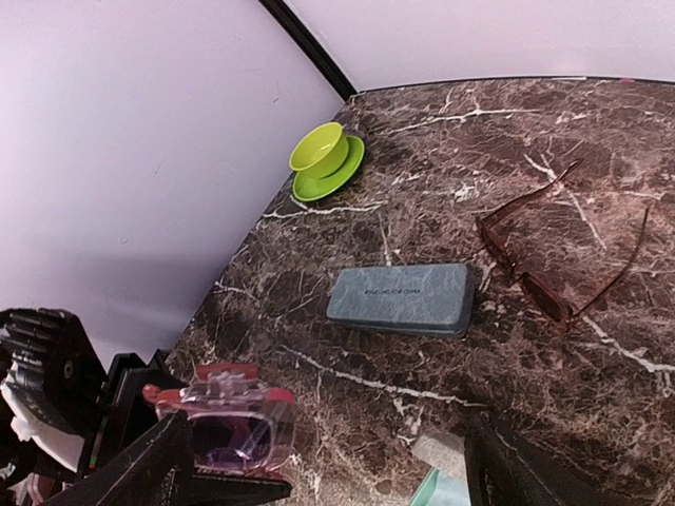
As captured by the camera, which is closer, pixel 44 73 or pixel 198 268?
pixel 44 73

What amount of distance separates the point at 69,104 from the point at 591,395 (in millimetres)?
793

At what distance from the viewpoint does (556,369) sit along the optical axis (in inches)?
10.03

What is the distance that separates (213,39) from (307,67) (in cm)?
23.1

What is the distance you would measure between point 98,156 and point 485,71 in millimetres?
687

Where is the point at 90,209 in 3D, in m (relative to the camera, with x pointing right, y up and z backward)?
(-0.417, 0.078, -0.539)

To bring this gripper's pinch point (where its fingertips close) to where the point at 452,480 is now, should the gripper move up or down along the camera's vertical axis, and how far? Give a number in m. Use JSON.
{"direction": "down", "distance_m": 0.133}

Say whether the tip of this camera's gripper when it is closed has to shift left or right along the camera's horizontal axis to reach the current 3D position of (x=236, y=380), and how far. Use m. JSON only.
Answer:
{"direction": "left", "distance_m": 0.030}

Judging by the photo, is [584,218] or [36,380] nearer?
[36,380]

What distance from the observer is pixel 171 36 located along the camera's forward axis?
0.554 m

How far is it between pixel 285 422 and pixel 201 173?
62.6cm

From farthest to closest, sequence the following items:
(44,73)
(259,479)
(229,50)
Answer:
(229,50)
(44,73)
(259,479)

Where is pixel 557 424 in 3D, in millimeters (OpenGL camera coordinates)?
(186, -138, -229)

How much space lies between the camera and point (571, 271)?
0.290 meters

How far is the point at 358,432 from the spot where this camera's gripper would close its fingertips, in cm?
27.8

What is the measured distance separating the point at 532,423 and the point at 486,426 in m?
0.221

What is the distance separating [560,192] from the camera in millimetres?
338

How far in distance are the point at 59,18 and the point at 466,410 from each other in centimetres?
81.4

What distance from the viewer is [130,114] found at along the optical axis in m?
0.548

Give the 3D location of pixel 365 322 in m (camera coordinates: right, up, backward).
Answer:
(0.040, -0.071, -0.373)

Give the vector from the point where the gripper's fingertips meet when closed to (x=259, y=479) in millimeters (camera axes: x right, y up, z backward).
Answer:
(-31, -50, -47)

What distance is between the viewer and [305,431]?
0.374m

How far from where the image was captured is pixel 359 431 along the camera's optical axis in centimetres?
33.7

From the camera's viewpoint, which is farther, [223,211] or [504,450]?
[223,211]

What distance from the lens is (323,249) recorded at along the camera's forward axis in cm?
52.9

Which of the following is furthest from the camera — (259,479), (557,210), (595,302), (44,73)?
(44,73)

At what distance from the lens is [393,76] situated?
26.92 inches
